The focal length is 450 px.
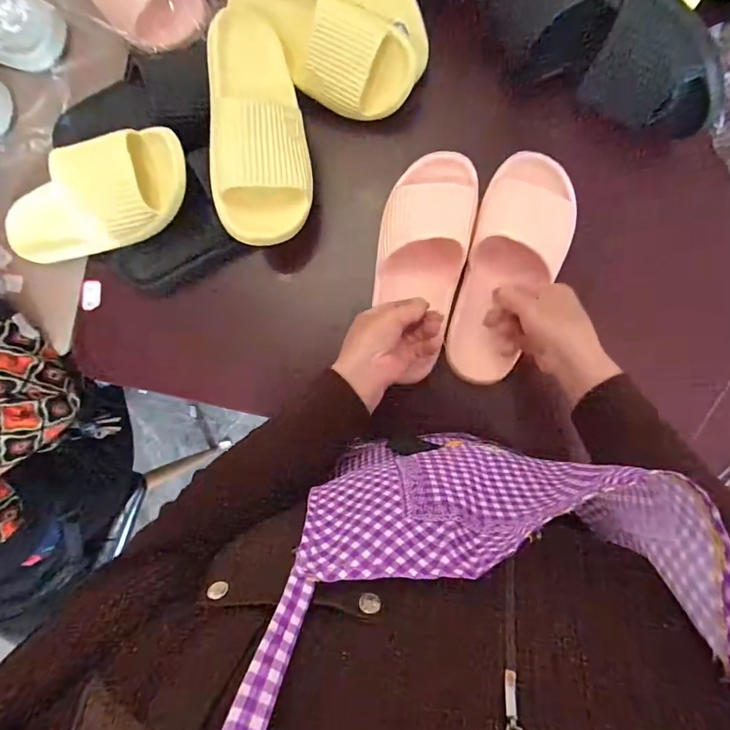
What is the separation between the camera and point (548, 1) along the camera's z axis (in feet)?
1.459

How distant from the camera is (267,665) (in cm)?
15.5

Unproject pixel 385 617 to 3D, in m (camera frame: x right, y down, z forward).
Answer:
(0.008, 0.103, 0.184)

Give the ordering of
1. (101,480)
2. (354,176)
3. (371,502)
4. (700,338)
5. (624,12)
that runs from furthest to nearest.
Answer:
(101,480) → (354,176) → (700,338) → (624,12) → (371,502)

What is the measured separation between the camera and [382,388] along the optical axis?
1.408ft

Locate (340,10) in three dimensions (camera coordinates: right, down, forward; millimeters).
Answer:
(-25, -370, 463)

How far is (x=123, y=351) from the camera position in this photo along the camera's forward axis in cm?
60.1

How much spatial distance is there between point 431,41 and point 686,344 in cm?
45.2

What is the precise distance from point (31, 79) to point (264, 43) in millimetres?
349

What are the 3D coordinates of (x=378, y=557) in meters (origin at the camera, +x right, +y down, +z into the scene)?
(0.006, 0.086, 0.200)

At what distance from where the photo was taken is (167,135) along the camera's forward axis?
48.0cm

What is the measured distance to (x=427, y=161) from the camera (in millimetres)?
509

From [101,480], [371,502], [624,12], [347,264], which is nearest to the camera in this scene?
[371,502]

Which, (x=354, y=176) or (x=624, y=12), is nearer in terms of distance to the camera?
(x=624, y=12)

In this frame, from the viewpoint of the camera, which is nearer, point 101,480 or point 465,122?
point 465,122

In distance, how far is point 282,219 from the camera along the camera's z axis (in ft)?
1.625

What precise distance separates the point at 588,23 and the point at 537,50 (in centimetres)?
4.9

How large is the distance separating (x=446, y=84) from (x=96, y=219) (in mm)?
423

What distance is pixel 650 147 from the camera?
475 millimetres

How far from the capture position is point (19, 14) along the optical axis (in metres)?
0.532

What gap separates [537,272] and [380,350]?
199 millimetres

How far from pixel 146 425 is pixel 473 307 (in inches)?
47.36

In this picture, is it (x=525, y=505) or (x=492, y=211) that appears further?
(x=492, y=211)
